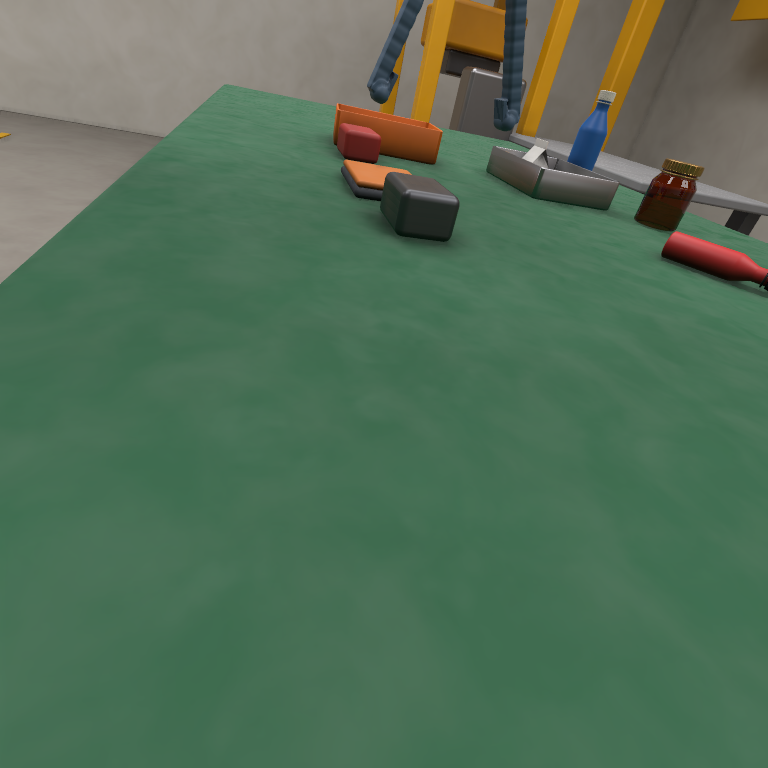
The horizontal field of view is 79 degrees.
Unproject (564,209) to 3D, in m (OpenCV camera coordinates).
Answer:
(0.299, -0.290, 0.768)

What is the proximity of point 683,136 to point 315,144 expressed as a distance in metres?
5.975

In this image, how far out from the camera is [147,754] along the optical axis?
0.100m

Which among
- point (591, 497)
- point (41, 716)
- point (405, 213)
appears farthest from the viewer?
point (405, 213)

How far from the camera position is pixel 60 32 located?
4.179m

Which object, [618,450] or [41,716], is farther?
[618,450]

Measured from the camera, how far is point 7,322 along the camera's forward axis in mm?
218

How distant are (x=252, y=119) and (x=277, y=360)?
0.918 meters

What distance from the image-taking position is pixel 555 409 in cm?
24.6

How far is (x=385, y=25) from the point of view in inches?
181.93

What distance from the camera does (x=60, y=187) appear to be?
294.0 cm

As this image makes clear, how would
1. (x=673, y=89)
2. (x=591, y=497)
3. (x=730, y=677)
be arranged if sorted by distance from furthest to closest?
(x=673, y=89) → (x=591, y=497) → (x=730, y=677)

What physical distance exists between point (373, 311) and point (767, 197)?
18.238 ft

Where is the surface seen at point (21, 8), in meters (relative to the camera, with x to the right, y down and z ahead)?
(-3.163, -3.277, 4.041)

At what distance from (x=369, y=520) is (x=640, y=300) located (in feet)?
1.270

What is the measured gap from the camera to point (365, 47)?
469.3cm

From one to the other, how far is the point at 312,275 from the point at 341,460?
188mm

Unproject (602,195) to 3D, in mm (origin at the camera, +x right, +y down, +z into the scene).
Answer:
(385, -332, 816)

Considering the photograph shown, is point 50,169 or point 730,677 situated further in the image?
point 50,169

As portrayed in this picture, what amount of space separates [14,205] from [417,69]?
4.081 m

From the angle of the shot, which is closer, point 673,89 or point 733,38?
point 733,38

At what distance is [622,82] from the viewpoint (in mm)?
3879

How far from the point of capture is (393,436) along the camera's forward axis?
0.665 feet
